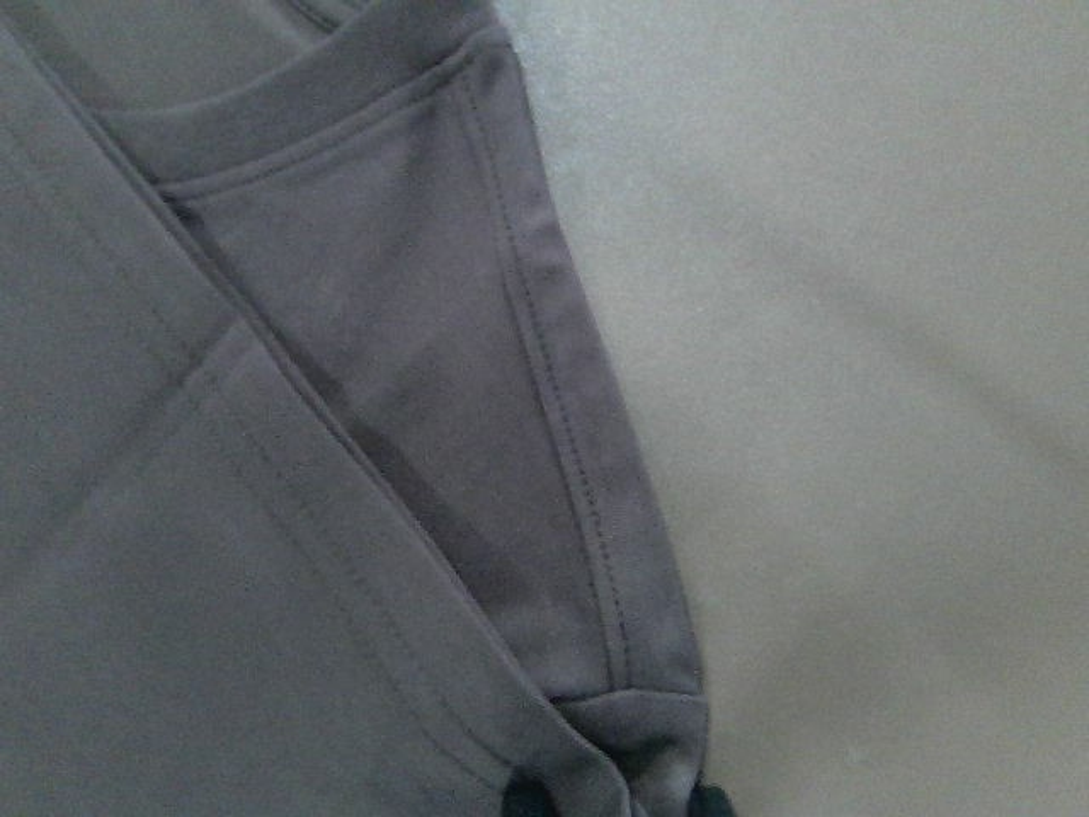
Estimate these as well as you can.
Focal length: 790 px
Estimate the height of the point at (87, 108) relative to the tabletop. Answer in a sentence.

Relative to the tabletop, the height of the point at (87, 108) is 0.000 m.

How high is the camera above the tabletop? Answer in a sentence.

The lens's height over the tabletop is 0.156 m.

